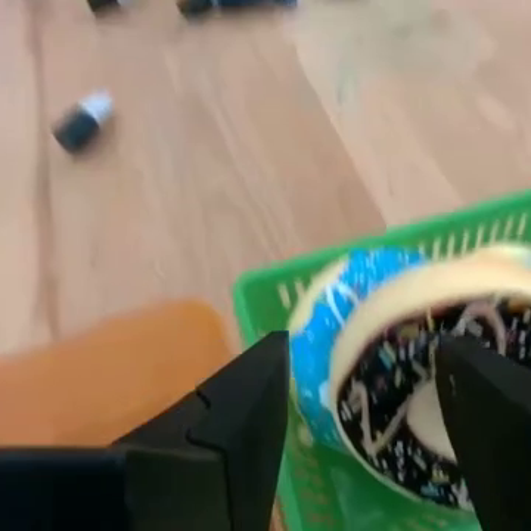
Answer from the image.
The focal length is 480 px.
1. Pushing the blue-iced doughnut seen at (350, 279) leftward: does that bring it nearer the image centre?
yes
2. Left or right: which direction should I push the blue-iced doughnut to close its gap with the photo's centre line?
left
